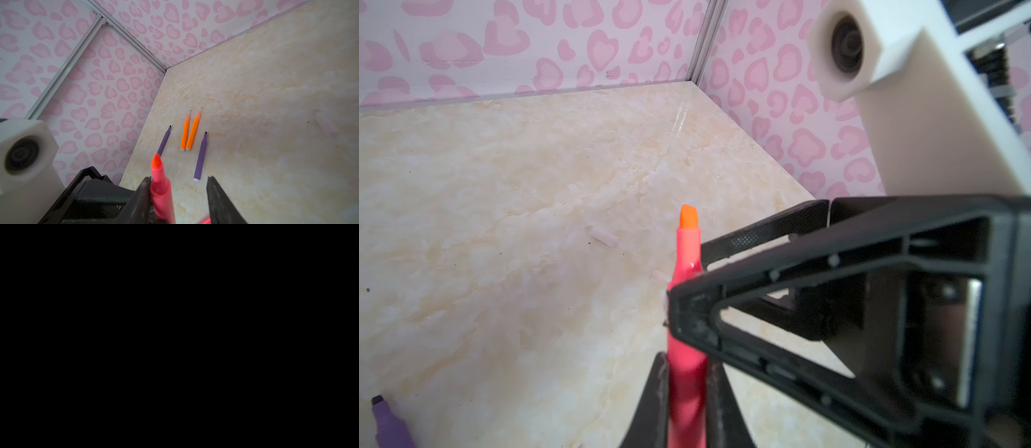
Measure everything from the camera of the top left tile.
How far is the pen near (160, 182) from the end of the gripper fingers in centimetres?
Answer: 1.8
